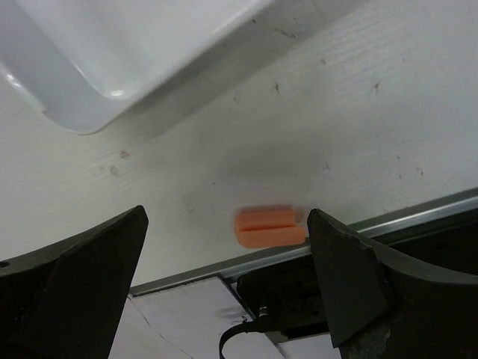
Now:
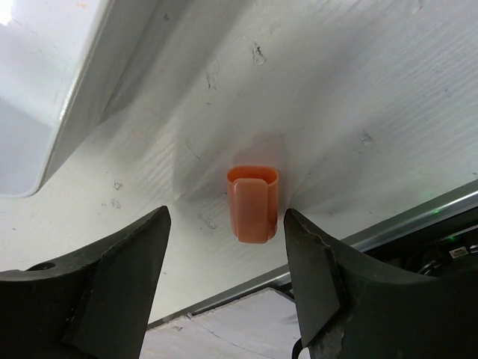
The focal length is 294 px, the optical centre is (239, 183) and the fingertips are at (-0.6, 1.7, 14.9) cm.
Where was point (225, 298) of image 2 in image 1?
[172, 283]
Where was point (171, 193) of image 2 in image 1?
[169, 173]
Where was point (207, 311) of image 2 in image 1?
[150, 293]
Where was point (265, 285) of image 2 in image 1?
[214, 274]
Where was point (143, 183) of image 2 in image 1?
[147, 158]
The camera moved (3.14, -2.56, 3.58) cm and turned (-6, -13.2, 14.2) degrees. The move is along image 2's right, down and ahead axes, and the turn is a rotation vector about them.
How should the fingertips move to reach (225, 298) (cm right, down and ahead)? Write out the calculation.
In image 1: (172, 283)
Lens distortion: small
Corrected for the turn = (172, 283) rotated by (6, 13.2, -14.2) degrees = (263, 253)
Shift in y = 253 - 298 = -45 px
Pixels from centre = 253 - 183 = 70 px
Depth = (focal length * move down - pixels from centre * move ahead) / shift = (294 * (-2.56) - 70 * 3.58) / (-45) = (-752.64 - 250.6) / (-45) = -1003.24 / (-45) = 22.3 cm
Right of the camera = (x - centre x) * depth / focal length = (225 - 239) * 22.3 / 294 = -1.1 cm
Down from the camera = (y - centre y) * depth / focal length = (298 - 183) * 22.3 / 294 = 8.7 cm
Offset = (right, down, depth) - fingertips = (-1.1, 8.7, 22.3) - (-0.6, 1.7, 14.9) = (-0.5, 7.0, 7.4) cm
Between the fingers? no
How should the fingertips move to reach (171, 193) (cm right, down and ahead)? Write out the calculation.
In image 1: (169, 173)
Lens distortion: small
Corrected for the turn = (169, 173) rotated by (6, 13.2, -14.2) degrees = (233, 152)
Shift in x = 233 - 171 = 62 px
Pixels from centre = 233 - 239 = -6 px
Depth = (focal length * move right - pixels from centre * move ahead) / shift = (294 * 3.14 - (-6) * 3.58) / 62 = (923.16 - (-21.48)) / 62 = 944.64 / 62 = 15.2 cm
Right of the camera = (x - centre x) * depth / focal length = (171 - 239) * 15.2 / 294 = -3.5 cm
Down from the camera = (y - centre y) * depth / focal length = (193 - 183) * 15.2 / 294 = 0.5 cm
Offset = (right, down, depth) - fingertips = (-3.5, 0.5, 15.2) - (-0.6, 1.7, 14.9) = (-2.9, -1.2, 0.3) cm
Between the fingers? maybe
